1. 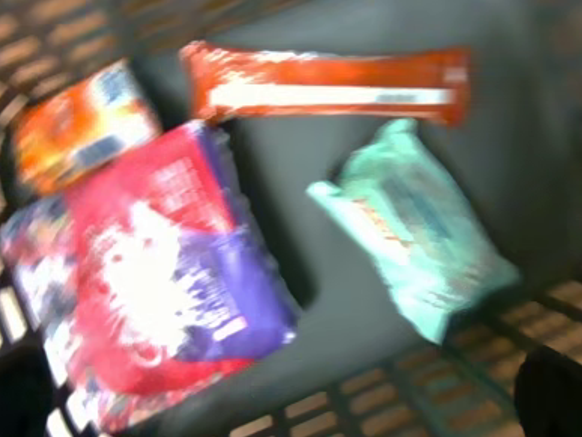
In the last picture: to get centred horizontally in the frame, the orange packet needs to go right.
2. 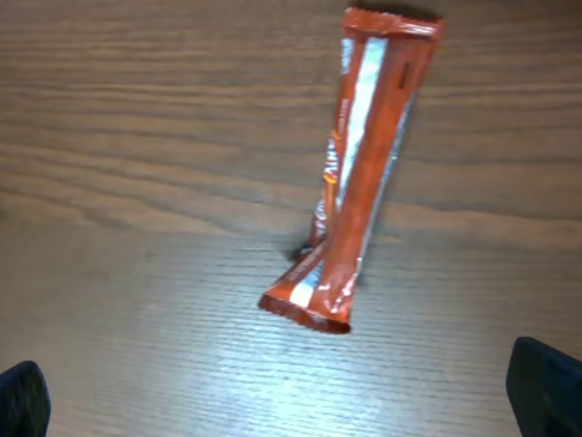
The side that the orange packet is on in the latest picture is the right.
